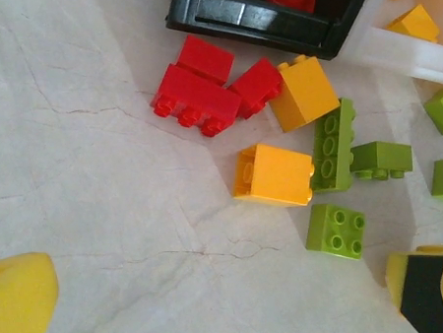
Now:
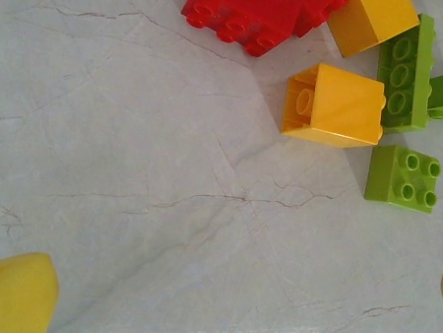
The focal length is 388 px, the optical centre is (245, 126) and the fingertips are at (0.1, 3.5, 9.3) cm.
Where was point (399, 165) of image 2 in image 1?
[329, 220]
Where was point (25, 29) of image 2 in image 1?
[27, 126]
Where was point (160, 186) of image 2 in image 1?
[133, 246]
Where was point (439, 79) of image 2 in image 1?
[359, 148]
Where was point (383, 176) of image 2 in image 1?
[318, 230]
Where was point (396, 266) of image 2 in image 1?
[336, 306]
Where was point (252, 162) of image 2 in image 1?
[209, 222]
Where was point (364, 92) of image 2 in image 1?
[293, 163]
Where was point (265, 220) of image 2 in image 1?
[220, 270]
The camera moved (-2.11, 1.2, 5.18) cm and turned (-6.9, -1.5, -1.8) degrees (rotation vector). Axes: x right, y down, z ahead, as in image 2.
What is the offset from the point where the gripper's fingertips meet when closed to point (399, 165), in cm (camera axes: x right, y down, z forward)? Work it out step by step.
Same point in image 1: (329, 220)
Lens distortion: small
With the camera's turn undone = (329, 220) rotated by (6.9, 1.5, 1.8) degrees = (336, 175)
Parallax in x = 336 - 399 = -63 px
Pixels from centre = 336 - 245 = 91 px
Depth = (focal length × move right - pixels from centre × move ahead) / parallax = (388 × (-2.11) - 91 × 5.18) / (-63) = (-818.68 - 471.38) / (-63) = -1290.06 / (-63) = 20.5 cm
Right of the camera = (x - centre x) × depth / focal length = (399 - 245) × 20.5 / 388 = 8.1 cm
Down from the camera = (y - centre y) × depth / focal length = (165 - 126) × 20.5 / 388 = 2.1 cm
Offset = (right, down, depth) - fingertips = (8.1, 2.1, 20.5) - (0.1, 3.5, 9.3) = (8.0, -1.4, 11.2) cm
Is that point where the fingertips would close? no
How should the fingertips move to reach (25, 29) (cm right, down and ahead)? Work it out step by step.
Same point in image 1: (27, 126)
Lens distortion: small
With the camera's turn undone = (27, 126) rotated by (6.9, 1.5, 1.8) degrees = (39, 73)
Parallax in y = 73 - 29 = 44 px
Pixels from centre = 73 - 126 = -53 px
Depth = (focal length × move down - pixels from centre × move ahead) / parallax = (388 × 1.2 - (-53) × 5.18) / 44 = (465.6 - (-274.54)) / 44 = 740.14 / 44 = 16.8 cm
Right of the camera ≈ -9.7 cm
Down from the camera ≈ -4.3 cm
Offset = (right, down, depth) - fingertips = (-9.7, -4.3, 16.8) - (0.1, 3.5, 9.3) = (-9.8, -7.8, 7.5) cm
Is that point where the fingertips would close? no
